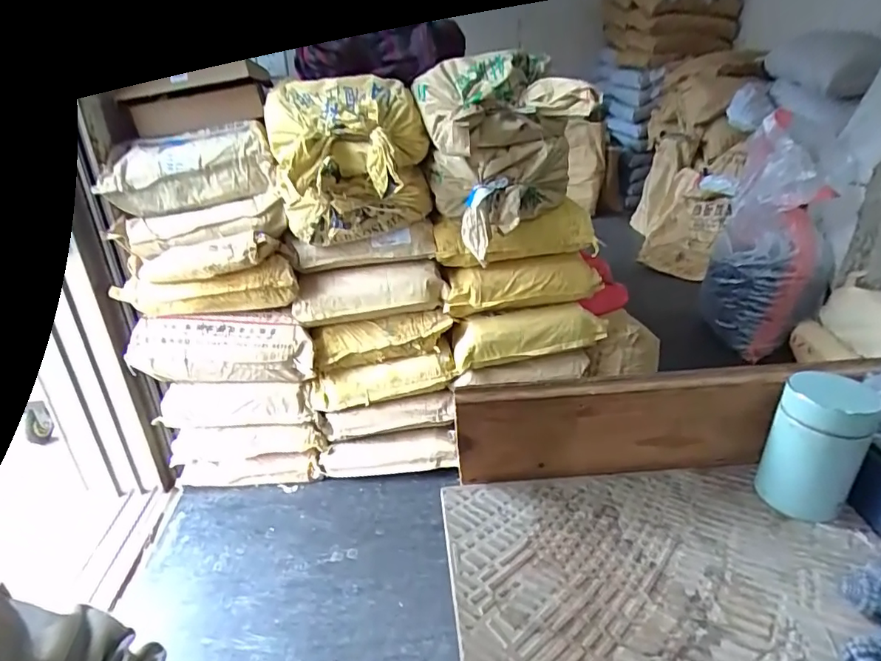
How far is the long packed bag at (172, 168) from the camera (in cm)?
121.4
